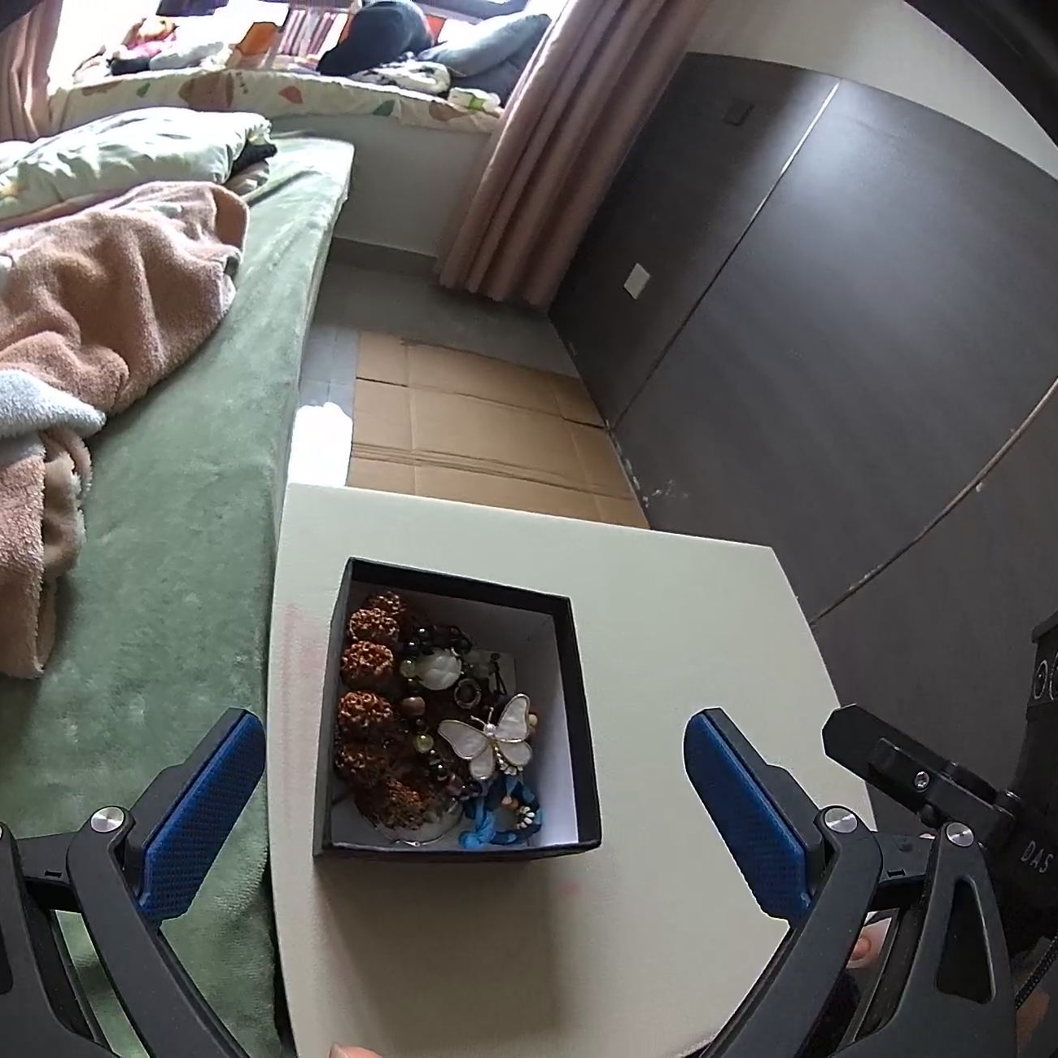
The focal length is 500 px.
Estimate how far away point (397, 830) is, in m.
0.19
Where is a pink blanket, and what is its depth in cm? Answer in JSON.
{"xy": [72, 336], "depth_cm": 22.7}
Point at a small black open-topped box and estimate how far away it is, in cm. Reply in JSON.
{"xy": [524, 626], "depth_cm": 23.5}
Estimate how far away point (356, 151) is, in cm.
108.7
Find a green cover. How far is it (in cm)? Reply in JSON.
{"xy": [163, 640], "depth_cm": 20.3}
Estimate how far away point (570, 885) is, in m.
0.20
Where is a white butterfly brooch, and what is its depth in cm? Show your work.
Pixel: (501, 747)
Opposite edges: (457, 755), (530, 729)
Apparent size = sqrt((530 - 457)**2 + (755 - 729)**2) = 77 px
Physical size ~ 3.2 cm
Depth = focal length * physical size / apparent size = 500 * 3.2 / 77 = 20.8 cm
